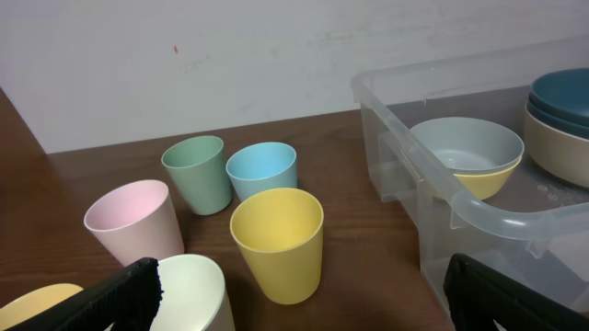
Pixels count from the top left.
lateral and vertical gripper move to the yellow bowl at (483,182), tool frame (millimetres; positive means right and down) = 186, 72
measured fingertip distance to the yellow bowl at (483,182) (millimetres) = 274
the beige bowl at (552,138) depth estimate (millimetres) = 306
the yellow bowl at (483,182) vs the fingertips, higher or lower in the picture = higher
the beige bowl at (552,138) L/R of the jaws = right
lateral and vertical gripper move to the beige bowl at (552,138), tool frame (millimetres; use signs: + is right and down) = 265, 36
